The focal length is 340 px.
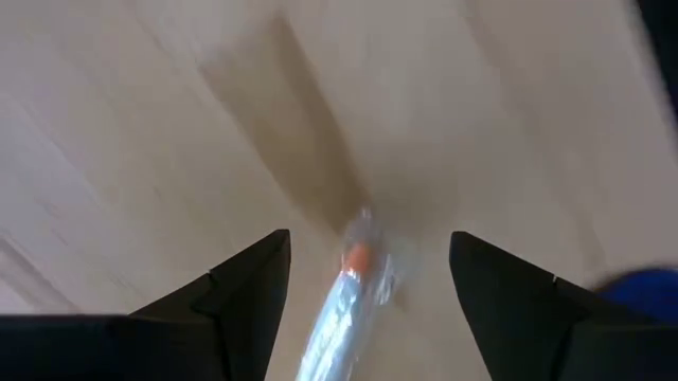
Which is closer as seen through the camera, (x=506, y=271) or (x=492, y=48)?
(x=506, y=271)

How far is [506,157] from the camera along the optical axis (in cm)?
12.6

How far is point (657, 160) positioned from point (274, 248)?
151 mm

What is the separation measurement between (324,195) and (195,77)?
0.056m

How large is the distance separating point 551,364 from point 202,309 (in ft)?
0.212

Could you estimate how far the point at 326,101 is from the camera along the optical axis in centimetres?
11.4

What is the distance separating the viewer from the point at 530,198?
0.131m

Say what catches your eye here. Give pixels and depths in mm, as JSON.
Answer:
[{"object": "pink-orange toothbrush", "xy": [355, 277], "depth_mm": 123}]

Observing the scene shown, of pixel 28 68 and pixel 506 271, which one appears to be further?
pixel 28 68

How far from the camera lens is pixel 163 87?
0.352 feet

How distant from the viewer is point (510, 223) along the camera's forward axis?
5.19 inches

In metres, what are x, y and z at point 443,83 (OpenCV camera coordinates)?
(0.035, -0.038, 0.118)

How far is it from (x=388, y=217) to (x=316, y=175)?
0.100 feet

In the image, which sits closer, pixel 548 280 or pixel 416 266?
pixel 548 280

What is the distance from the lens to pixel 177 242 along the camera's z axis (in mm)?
118

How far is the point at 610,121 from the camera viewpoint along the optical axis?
12.8 cm

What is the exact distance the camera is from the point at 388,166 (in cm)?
12.1

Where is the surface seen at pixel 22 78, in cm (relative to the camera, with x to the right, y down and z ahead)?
(-9.6, -3.5, 10.2)
